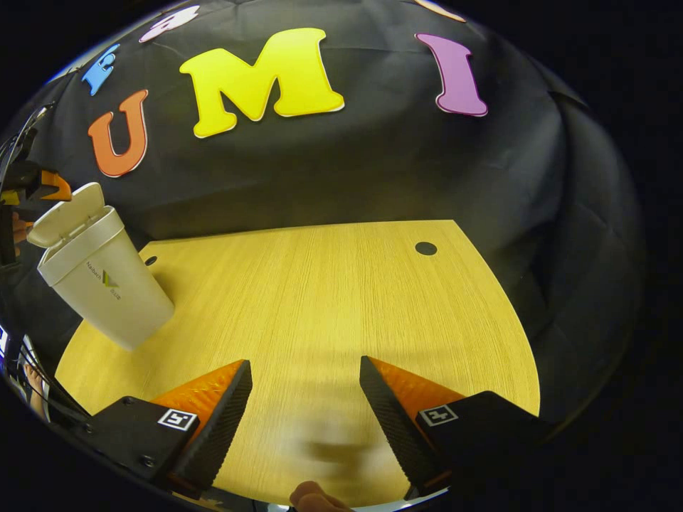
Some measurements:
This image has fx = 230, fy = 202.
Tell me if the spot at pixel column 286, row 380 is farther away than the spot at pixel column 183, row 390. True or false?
true
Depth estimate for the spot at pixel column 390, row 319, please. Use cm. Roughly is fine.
approximately 39 cm
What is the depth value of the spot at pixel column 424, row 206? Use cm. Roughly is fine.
approximately 60 cm
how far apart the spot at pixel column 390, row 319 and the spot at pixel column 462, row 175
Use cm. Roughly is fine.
approximately 46 cm
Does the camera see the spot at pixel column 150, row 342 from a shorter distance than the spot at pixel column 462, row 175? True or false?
true
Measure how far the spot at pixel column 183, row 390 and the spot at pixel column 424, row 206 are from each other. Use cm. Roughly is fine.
approximately 66 cm
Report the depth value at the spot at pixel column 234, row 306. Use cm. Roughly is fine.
approximately 43 cm
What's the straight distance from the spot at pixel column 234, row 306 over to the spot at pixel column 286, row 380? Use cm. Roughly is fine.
approximately 22 cm
